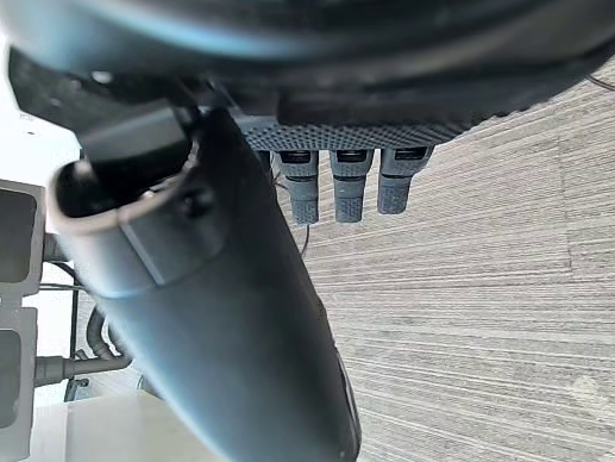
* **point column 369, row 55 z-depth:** 0.05 m
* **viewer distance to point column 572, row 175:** 0.54 m
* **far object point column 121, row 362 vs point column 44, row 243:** point column 121, row 362
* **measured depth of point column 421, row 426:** 0.69 m
